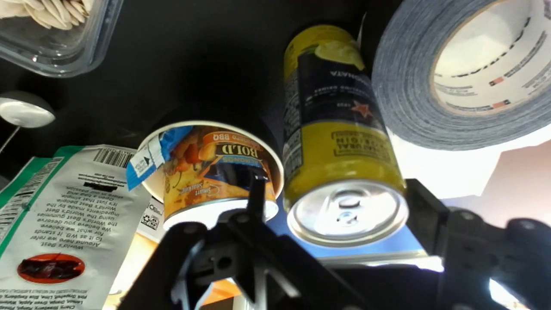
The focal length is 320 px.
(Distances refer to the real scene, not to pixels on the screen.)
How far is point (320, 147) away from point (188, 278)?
79 millimetres

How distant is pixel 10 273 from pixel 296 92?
229mm

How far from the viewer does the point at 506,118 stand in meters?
0.221

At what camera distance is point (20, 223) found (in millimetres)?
243

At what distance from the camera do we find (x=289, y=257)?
0.297 ft

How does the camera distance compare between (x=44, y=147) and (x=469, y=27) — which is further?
(x=44, y=147)

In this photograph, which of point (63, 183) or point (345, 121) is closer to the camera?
point (345, 121)

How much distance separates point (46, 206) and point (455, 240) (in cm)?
28.8

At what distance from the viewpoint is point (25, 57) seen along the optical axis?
0.167 meters

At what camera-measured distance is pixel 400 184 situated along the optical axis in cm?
13.9

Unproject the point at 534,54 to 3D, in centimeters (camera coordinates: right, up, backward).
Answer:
(17.3, 6.9, -21.3)

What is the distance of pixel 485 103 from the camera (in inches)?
8.73

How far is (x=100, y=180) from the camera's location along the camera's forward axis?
0.937 feet

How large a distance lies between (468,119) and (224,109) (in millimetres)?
172

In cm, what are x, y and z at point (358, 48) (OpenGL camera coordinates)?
(5.4, 7.3, -21.0)

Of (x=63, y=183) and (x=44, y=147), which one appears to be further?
(x=44, y=147)

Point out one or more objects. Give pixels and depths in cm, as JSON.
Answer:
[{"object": "grey tape roll", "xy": [410, 82], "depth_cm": 20.6}, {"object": "bench", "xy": [193, 48], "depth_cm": 23.9}, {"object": "gummy bag", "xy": [77, 224], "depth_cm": 24.9}, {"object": "bowl", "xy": [156, 185], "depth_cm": 25.8}, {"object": "yellow drink can", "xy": [344, 159], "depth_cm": 13.6}]

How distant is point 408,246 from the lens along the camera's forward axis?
468 mm
